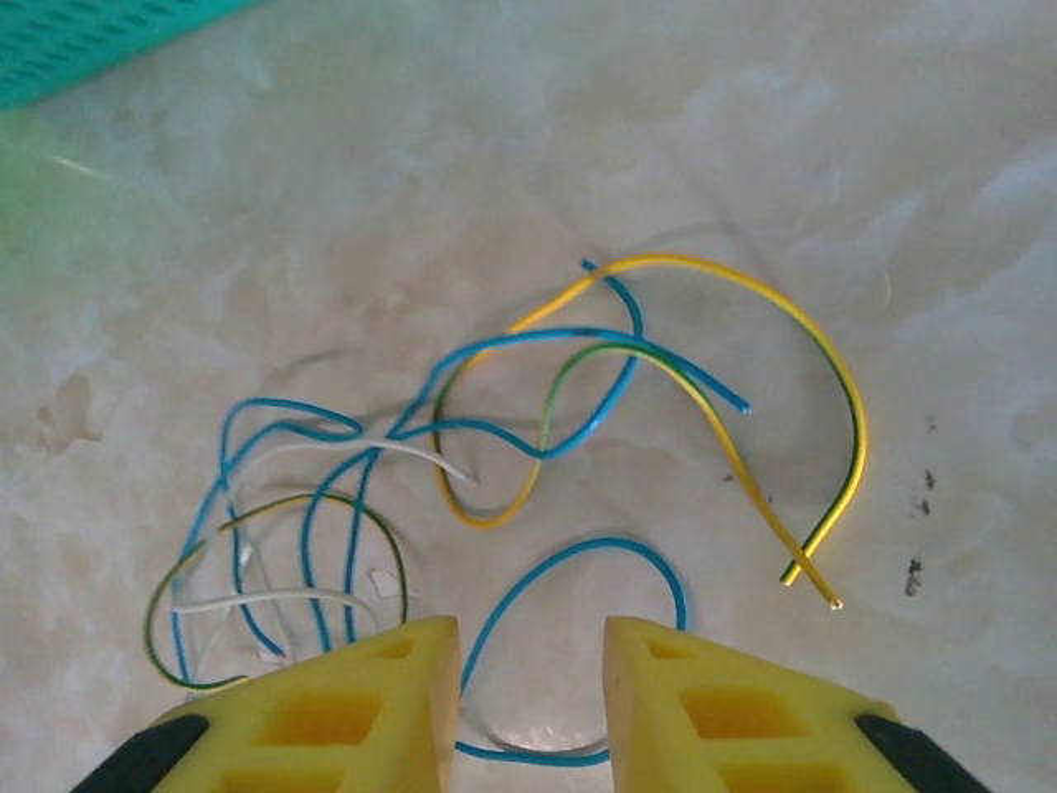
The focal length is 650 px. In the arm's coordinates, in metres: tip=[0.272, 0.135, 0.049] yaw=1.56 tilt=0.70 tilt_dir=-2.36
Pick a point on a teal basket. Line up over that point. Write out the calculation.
Teal basket: pixel (56, 42)
Where the gripper would land: (638, 585)
Offset right in the picture ≈ -0.168 m
Offset up in the picture ≈ 0.144 m
Picture right, in the arm's axes = (cos(yaw), sin(yaw)) = (cos(1.56), sin(1.56)) = (0.011, 1.000)
Picture up, in the arm's axes = (-sin(yaw), cos(yaw)) = (-1.000, 0.011)
Move = offset right × picture right + offset up × picture up = -0.168 × (0.011, 1.000) + 0.144 × (-1.000, 0.011) = (-0.146, -0.166) m
New position = tip + move = (0.272, 0.135) + (-0.146, -0.166) = (0.126, -0.031) m
Length of the move = √((-0.146)² + (-0.166)²) = 0.221 m
Lined up already (within 0.02 m)? 0.221 ≥ 0.02, so no
